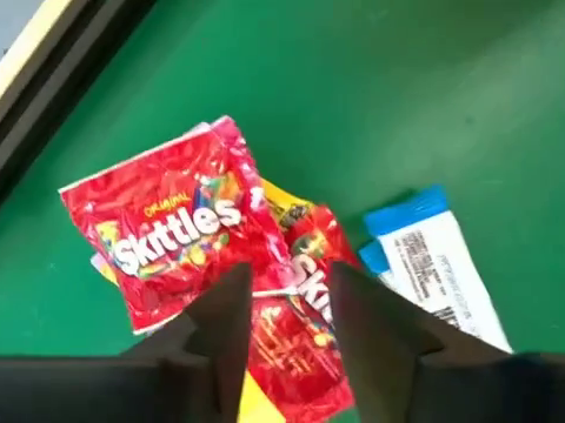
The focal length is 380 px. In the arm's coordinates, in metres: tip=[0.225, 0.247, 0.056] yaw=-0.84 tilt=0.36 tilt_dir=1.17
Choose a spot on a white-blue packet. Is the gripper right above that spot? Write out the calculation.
White-blue packet: at (429, 264)
Where the gripper would land: (303, 258)
Offset right in the picture ~ 0.048 m
Offset up in the picture ~ -0.002 m
Picture right, in the arm's axes = (cos(yaw), sin(yaw)) = (cos(-0.84), sin(-0.84)) = (0.667, -0.745)
Picture up, in the arm's axes = (-sin(yaw), cos(yaw)) = (0.745, 0.667)
Move = offset right * picture right + offset up * picture up = 0.048 * (0.667, -0.745) + (-0.002) * (0.745, 0.667) = (0.031, -0.037) m
Target = tip + move = (0.225, 0.247) + (0.031, -0.037) = (0.256, 0.210) m
Distance to move = sqrt(0.031**2 + (-0.037)**2) = 0.048 m
Lined up (within 0.02 m)? 0.048 >= 0.02, so no
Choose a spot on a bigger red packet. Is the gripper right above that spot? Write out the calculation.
Bigger red packet: at (168, 228)
Where the gripper would land: (303, 258)
Offset right in the picture ~ -0.053 m
Offset up in the picture ~ 0.013 m
Picture right, in the arm's axes = (cos(yaw), sin(yaw)) = (cos(-0.84), sin(-0.84)) = (0.667, -0.745)
Picture up, in the arm's axes = (-sin(yaw), cos(yaw)) = (0.745, 0.667)
Move = offset right * picture right + offset up * picture up = -0.053 * (0.667, -0.745) + 0.013 * (0.745, 0.667) = (-0.026, 0.048) m
Target = tip + move = (0.225, 0.247) + (-0.026, 0.048) = (0.199, 0.295) m
Distance to move = sqrt((-0.026)**2 + 0.048**2) = 0.055 m
Lined up (within 0.02 m)? 0.055 >= 0.02, so no
